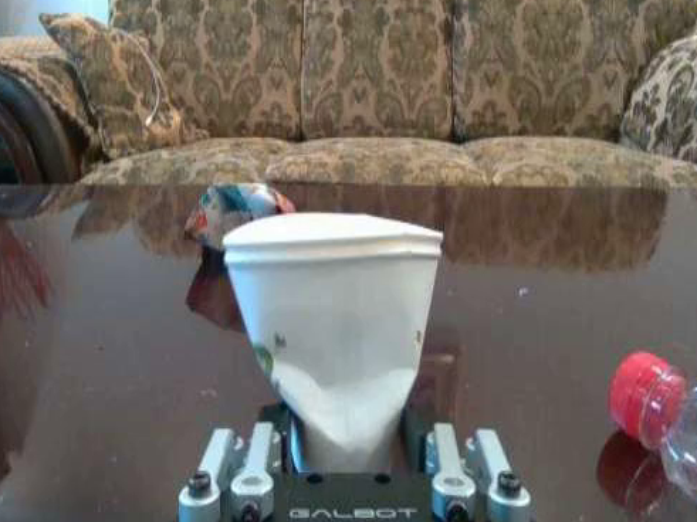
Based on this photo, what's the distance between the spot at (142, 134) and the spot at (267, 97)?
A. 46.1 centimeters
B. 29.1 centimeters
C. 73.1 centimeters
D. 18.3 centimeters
A
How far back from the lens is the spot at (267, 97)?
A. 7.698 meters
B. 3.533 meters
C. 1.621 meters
C
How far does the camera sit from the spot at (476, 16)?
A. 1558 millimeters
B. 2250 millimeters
A
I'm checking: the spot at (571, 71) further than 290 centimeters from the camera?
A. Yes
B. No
B
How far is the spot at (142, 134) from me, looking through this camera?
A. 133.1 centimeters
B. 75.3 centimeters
A
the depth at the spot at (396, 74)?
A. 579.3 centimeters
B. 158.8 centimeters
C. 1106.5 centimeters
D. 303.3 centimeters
B
